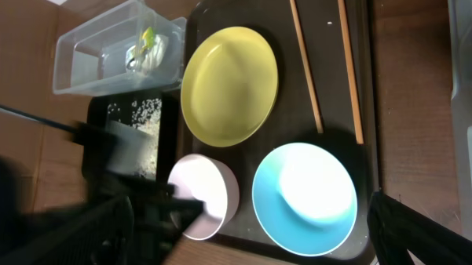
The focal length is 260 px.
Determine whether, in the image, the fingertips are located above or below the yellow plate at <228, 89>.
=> below
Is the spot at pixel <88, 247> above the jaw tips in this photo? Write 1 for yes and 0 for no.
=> 0
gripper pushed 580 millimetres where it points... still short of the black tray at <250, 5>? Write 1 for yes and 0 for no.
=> 0
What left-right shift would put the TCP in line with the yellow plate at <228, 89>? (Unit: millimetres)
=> left 28 millimetres
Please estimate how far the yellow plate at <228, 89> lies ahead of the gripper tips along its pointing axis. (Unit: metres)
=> roughly 0.317 metres
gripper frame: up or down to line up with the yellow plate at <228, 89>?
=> down
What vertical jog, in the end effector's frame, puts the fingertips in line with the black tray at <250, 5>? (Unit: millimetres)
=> up 73 millimetres
